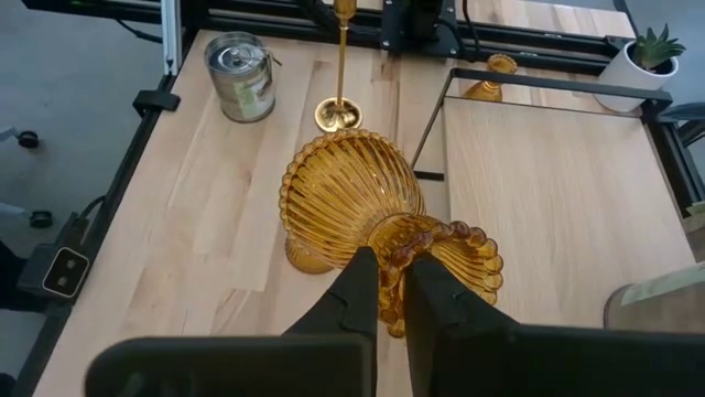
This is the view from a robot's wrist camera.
> Depth of the point at (18, 244) minus depth of the point at (175, 217) (cm)?
79.8
> What's nearer the camera in this picture, the point at (674, 322) or the point at (432, 195)?
point at (674, 322)
> What depth does the camera see the point at (629, 76) at (cm)?
50.9
